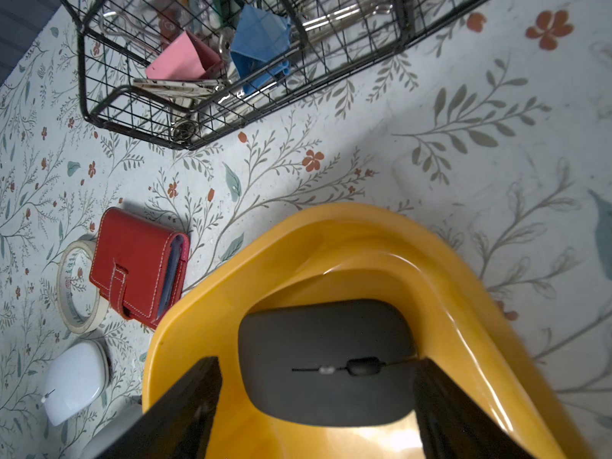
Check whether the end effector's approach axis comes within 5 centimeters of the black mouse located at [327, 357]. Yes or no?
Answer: Yes
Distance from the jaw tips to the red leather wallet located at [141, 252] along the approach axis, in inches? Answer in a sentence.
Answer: Ignoring sideways offset, the red leather wallet located at [141, 252] is ahead of the fingertips along the gripper's axis by 4.5 inches.
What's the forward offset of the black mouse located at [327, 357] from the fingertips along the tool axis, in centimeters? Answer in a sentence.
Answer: In the pointing direction, the distance still to close between the jaws and the black mouse located at [327, 357] is 2.7 centimeters.
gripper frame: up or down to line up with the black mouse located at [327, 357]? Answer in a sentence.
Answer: For pointing at the black mouse located at [327, 357], the required vertical shift in the gripper's frame is down.
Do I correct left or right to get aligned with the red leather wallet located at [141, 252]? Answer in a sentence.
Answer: Relative to the gripper, the red leather wallet located at [141, 252] is on the left.
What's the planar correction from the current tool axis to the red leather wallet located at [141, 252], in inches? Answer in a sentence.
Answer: To center the red leather wallet located at [141, 252] on the tool axis, the gripper moves 5.7 inches to the left and 1.0 inches down.
